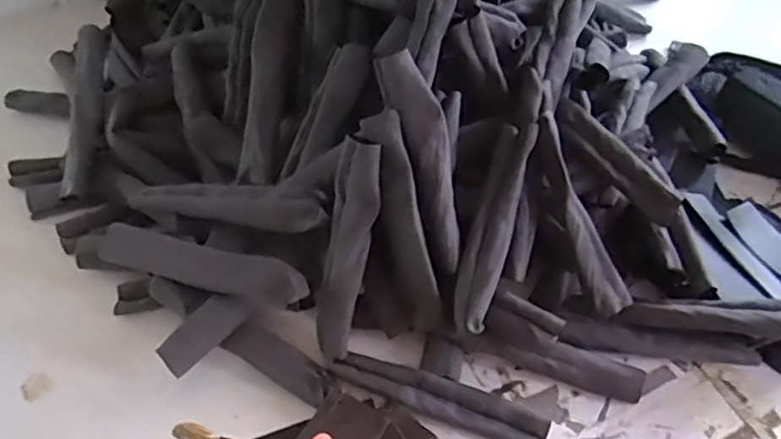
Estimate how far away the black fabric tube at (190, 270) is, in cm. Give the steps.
Opposite edges: (99, 240), (309, 291)
Real size: about 18.0 cm
Size in the image = sqrt((309 - 99)^2 + (291 - 240)^2) = 216 px
Focal length: about 650 px
Distance = focal length * real size / size in the image = 650 * 18.0 / 216 = 54.2 cm
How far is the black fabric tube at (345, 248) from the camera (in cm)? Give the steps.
Opposite edges: (365, 142), (332, 360)
Real size: about 18.3 cm
Size in the image = sqrt((365 - 332)^2 + (360 - 142)^2) = 220 px
Distance = focal length * real size / size in the image = 650 * 18.3 / 220 = 54.1 cm
